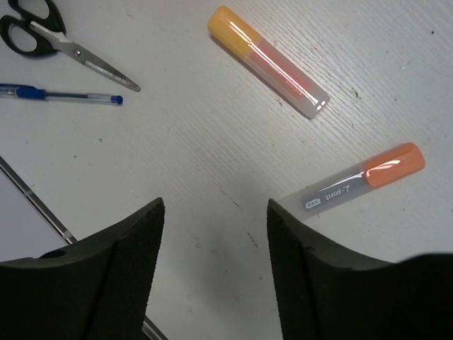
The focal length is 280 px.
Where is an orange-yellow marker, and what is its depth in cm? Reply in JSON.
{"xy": [230, 30], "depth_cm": 22.2}
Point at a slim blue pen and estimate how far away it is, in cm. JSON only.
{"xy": [8, 90], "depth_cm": 28.2}
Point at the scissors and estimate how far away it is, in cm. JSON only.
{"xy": [47, 31], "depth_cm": 26.8}
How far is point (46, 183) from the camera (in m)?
0.294
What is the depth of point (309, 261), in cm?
7.3
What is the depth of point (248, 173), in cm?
25.0
